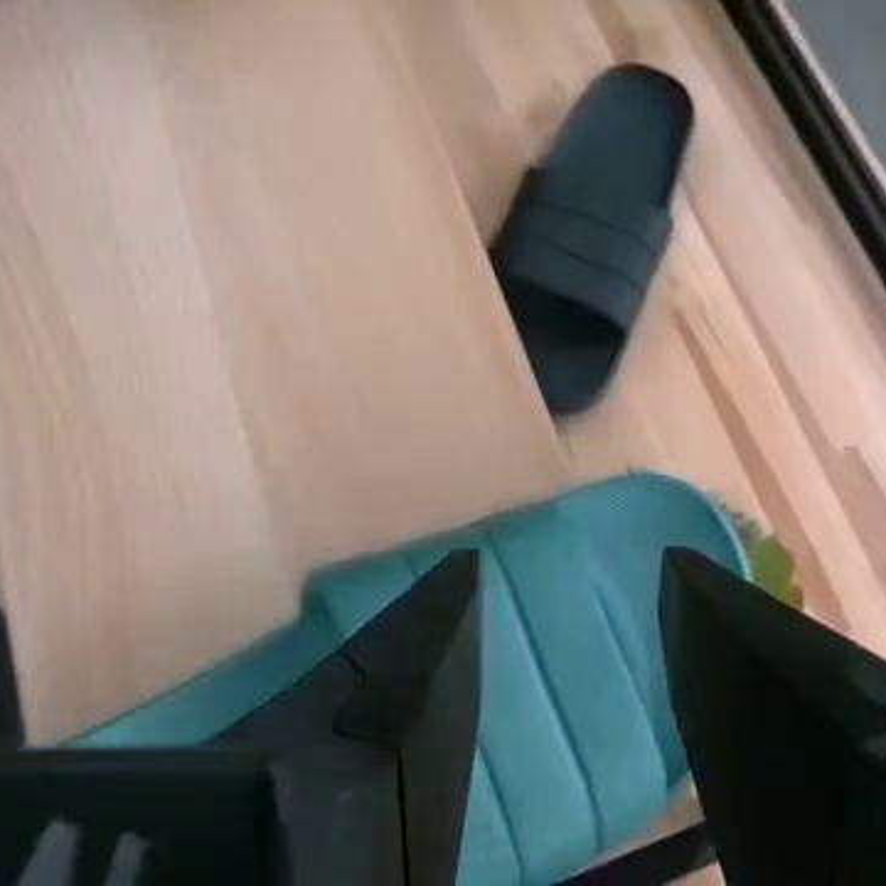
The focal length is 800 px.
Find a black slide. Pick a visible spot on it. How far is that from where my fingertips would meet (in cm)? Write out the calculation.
Where the fingertips would meet: at (582, 582), depth ≈ 10.9 cm
Black slide: at (579, 244), depth ≈ 43.2 cm
Ahead = object depth − fingertip depth = 43.2 − 10.9 = 32.3 cm
Right of the fingertips ≈ 3.0 cm
Down from the fingertips ≈ -12.7 cm
Straight-line distance = √(ahead² + right² + down²) = √(32.3² + 3.0² + (-12.7)²) = 34.8 cm
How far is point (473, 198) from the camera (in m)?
0.506
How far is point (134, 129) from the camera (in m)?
0.326
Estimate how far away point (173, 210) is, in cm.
31.5
